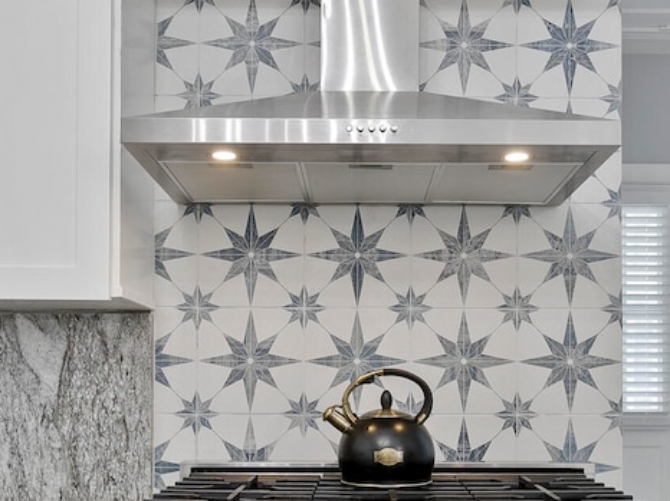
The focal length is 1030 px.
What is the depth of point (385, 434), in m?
1.865
